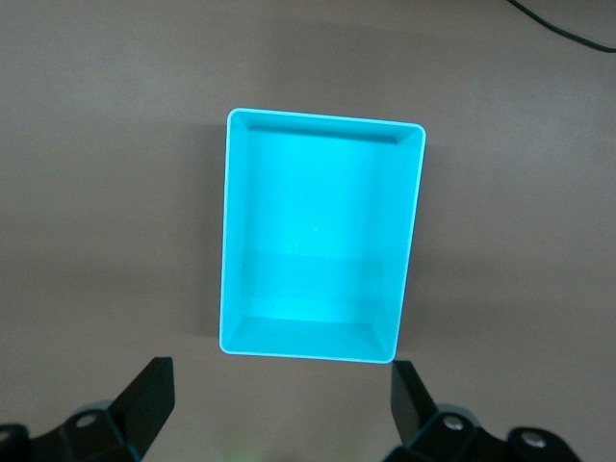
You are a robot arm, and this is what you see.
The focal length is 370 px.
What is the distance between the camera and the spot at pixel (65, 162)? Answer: 55.0 centimetres
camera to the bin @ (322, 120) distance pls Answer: 43.0 centimetres
